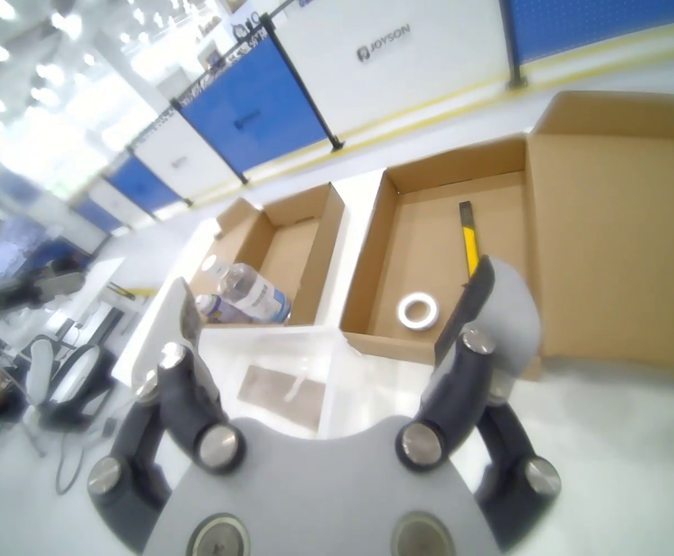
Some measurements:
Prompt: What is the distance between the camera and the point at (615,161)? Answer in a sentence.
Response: The image puts the point at (615,161) at a depth of 1.0 feet.

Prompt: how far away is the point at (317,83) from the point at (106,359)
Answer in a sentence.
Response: Between the point at (106,359) and the point at (317,83), the distance is 9.6 feet.

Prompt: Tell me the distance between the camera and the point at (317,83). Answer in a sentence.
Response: Measured from the camera, the point at (317,83) is 6.9 feet away.

